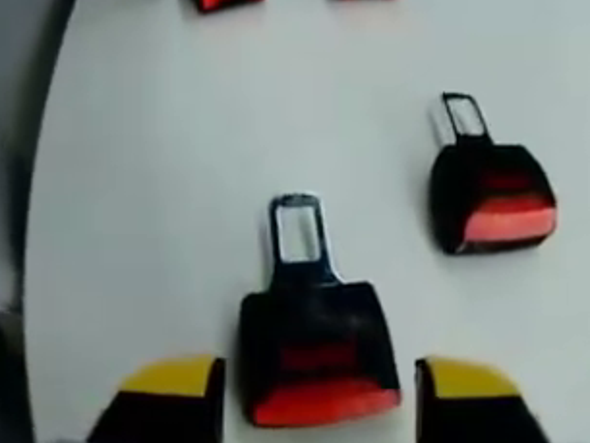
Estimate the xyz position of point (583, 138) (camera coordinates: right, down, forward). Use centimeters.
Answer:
(17.7, -4.6, 20.1)

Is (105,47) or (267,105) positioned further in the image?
(105,47)

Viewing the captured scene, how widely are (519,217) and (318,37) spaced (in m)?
0.16

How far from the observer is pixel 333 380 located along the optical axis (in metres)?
0.12

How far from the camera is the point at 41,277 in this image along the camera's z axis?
15.5 cm

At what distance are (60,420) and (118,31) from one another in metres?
0.23

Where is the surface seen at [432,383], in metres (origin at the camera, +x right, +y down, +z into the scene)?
(0.034, 0.041, 0.092)

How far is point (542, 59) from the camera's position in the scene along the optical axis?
236 millimetres

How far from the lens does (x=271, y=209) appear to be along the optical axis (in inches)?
6.68

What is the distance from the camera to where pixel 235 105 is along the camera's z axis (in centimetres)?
20.3

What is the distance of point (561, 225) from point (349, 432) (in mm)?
140

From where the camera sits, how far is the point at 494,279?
160 millimetres

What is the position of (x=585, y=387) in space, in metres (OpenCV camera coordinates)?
(0.125, 0.077, 0.134)

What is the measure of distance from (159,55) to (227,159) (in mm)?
95

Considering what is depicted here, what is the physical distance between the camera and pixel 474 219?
0.15 meters

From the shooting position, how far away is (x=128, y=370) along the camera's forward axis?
0.457ft

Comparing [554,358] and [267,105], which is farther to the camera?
[267,105]

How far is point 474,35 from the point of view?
0.24 meters

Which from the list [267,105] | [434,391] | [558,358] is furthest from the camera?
[267,105]

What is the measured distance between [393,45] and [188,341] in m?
0.20

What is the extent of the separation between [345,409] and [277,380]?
2.3 cm

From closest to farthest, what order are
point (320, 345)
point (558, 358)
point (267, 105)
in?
point (320, 345) → point (558, 358) → point (267, 105)

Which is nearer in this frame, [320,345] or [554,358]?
[320,345]
